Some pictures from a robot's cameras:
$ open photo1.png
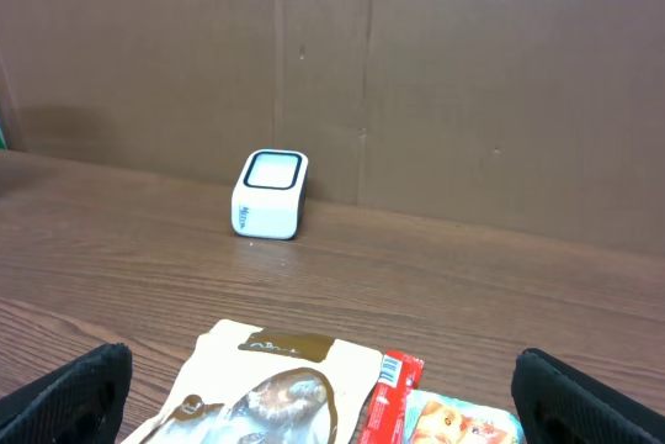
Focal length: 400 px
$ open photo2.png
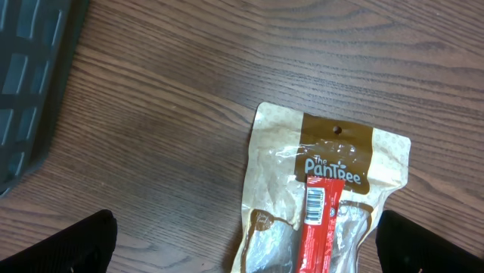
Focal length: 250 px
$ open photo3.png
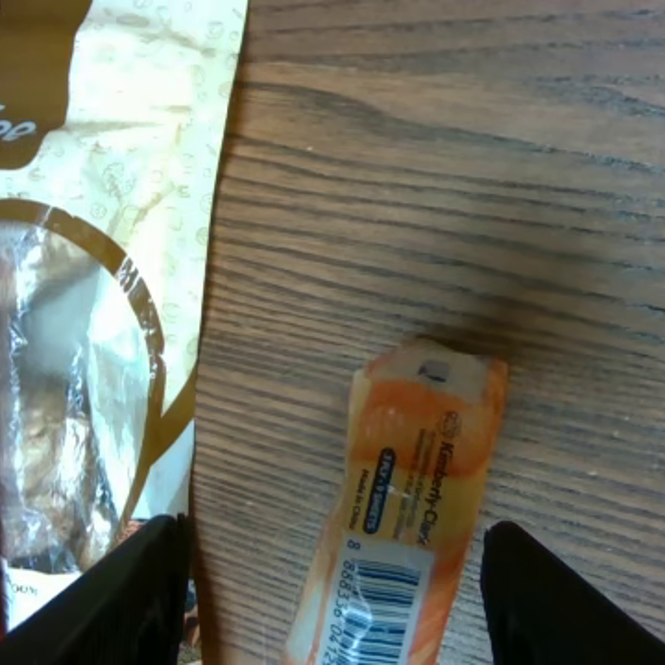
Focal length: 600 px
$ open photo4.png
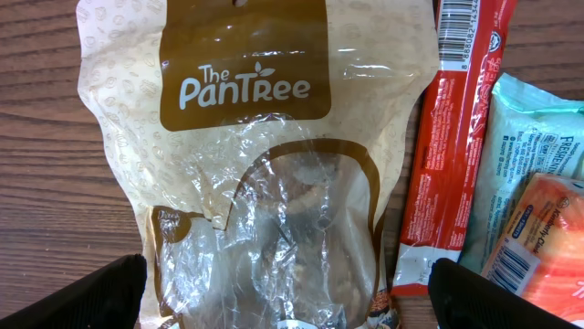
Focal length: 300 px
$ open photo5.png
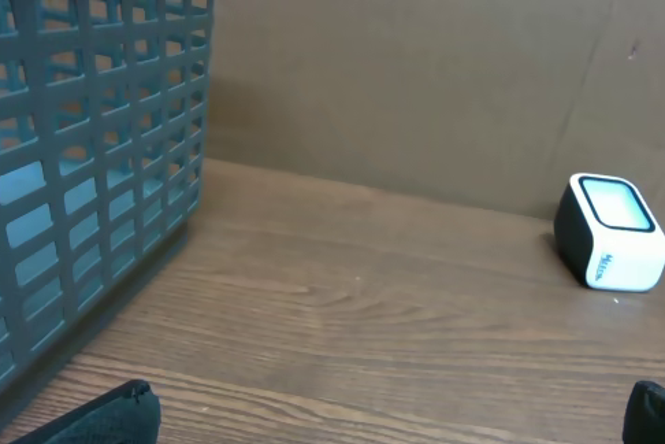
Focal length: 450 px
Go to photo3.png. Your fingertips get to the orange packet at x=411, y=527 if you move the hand 1.2cm right, 0.2cm up and 0.3cm forward.
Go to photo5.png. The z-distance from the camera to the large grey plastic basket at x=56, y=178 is 22.3cm.
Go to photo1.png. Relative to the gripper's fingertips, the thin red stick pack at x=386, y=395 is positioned 4.6cm right, 17.3cm down and 14.6cm forward.
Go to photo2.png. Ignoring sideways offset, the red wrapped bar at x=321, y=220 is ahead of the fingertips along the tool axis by 8.9cm.
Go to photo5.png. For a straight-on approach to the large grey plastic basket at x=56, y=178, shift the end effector 16.6cm left and 0.5cm up.
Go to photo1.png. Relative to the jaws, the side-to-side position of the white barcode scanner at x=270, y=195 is 7.2cm left.
